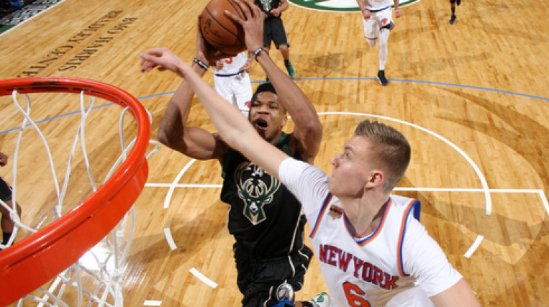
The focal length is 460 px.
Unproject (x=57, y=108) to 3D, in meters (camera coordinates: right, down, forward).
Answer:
(-3.54, -0.73, 7.48)

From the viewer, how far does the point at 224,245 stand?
186 inches

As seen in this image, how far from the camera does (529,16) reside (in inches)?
398

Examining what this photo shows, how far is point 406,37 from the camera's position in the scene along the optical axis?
938 cm

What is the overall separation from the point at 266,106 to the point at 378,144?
1196 millimetres

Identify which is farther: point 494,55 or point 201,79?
point 494,55

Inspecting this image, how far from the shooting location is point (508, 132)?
624cm

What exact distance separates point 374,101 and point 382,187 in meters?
5.34

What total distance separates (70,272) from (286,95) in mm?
1861

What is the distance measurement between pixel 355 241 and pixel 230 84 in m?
4.15

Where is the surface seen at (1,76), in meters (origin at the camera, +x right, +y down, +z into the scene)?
(-5.13, -1.45, 8.59)

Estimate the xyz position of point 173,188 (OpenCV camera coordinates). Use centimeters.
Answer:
(-122, 43, 553)

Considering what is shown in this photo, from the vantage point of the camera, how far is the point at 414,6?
11046mm

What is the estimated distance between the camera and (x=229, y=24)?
288 centimetres

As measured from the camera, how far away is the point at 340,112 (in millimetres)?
6884

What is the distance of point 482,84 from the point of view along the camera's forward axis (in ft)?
24.5

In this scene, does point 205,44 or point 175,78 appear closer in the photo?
point 205,44

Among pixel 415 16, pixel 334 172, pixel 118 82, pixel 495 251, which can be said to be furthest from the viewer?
pixel 415 16

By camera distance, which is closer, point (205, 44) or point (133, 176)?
point (133, 176)

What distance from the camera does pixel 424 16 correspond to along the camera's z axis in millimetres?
10407

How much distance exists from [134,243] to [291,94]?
2976 millimetres

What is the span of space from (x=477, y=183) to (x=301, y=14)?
6.90m

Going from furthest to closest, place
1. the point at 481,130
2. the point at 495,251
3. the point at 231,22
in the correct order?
1. the point at 481,130
2. the point at 495,251
3. the point at 231,22
